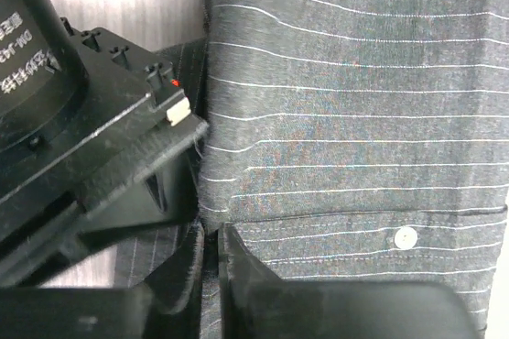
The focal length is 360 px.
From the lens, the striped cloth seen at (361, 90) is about 196 mm away.
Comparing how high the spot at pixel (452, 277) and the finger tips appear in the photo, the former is lower.
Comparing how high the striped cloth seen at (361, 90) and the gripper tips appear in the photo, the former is higher.
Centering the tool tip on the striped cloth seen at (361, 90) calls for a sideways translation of 80 mm right.
